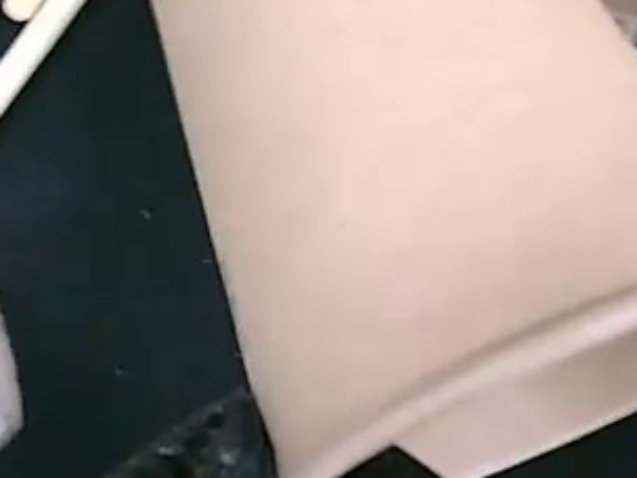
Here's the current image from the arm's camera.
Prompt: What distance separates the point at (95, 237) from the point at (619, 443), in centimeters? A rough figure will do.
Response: About 14 cm, straight-line.

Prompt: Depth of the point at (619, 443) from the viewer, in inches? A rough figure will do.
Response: Close to 9 in.

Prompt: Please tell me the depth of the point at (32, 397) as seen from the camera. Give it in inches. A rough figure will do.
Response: Looks like 9 in.

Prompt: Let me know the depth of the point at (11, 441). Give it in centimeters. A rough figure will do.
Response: Depth: 23 cm.

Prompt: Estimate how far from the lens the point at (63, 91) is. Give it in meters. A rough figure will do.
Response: About 0.20 m.

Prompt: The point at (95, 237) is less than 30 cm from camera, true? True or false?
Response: true

